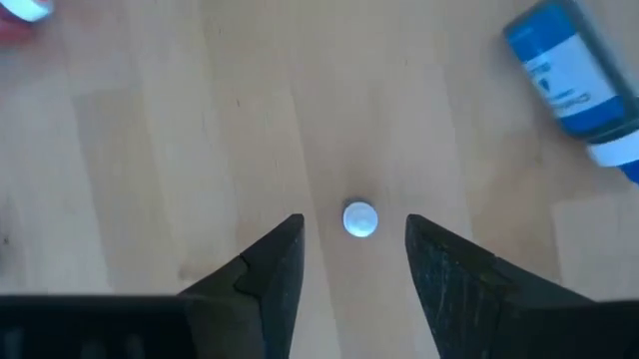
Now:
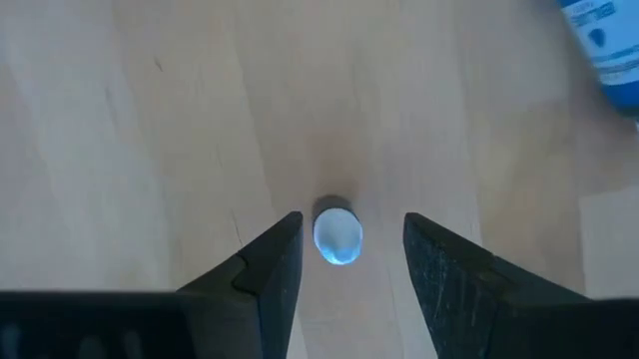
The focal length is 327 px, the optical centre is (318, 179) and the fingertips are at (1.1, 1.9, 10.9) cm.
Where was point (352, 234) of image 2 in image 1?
[370, 216]
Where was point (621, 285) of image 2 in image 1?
[591, 276]
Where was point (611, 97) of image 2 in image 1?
[563, 126]
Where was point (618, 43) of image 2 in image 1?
[558, 88]
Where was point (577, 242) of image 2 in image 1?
[551, 238]
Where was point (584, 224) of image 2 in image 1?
[555, 224]
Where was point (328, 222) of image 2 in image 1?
[354, 208]
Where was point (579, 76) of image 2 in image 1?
[540, 113]
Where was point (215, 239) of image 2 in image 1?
[268, 225]
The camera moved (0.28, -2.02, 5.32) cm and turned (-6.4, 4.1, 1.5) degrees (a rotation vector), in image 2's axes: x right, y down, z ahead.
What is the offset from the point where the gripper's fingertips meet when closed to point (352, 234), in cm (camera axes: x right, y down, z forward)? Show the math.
Match in image 1: (370, 216)
Lens distortion: small
Corrected for the turn = (370, 216) rotated by (6.4, -4.1, -1.5) degrees = (346, 178)
Disparity in y = 178 - 234 = -56 px
Pixels from centre = 178 - 179 = -1 px
Depth = (focal length * move down - pixels from centre * move ahead) / disparity = (327 * (-2.02) - (-1) * 5.32) / (-56) = (-660.54 - (-5.32)) / (-56) = -655.22 / (-56) = 11.7 cm
Right of the camera = (x - centre x) * depth / focal length = (352 - 318) * 11.7 / 327 = 1.2 cm
Down from the camera = (y - centre y) * depth / focal length = (234 - 179) * 11.7 / 327 = 2.0 cm
Offset = (right, down, depth) - fingertips = (1.2, 2.0, 11.7) - (1.1, 1.9, 10.9) = (0.1, 0.1, 0.8) cm
If I closed now, would that point be between the fingertips? maybe
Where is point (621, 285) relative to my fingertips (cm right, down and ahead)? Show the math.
Match in image 1: (591, 276)
Lens distortion: small
Corrected for the turn = (591, 276) rotated by (6.4, -4.1, -1.5) degrees = (549, 227)
Disparity in x = 549 - 621 = -72 px
Pixels from centre = 549 - 318 = 231 px
Depth = (focal length * move right - pixels from centre * move ahead) / disparity = (327 * 0.28 - 231 * 5.32) / (-72) = (91.56 - 1228.92) / (-72) = -1137.36 / (-72) = 15.8 cm
Right of the camera ≈ 14.9 cm
Down from the camera ≈ 5.2 cm
Offset = (right, down, depth) - fingertips = (14.9, 5.2, 15.8) - (1.1, 1.9, 10.9) = (13.8, 3.3, 4.9) cm
If I closed now, would that point be between the fingertips? no
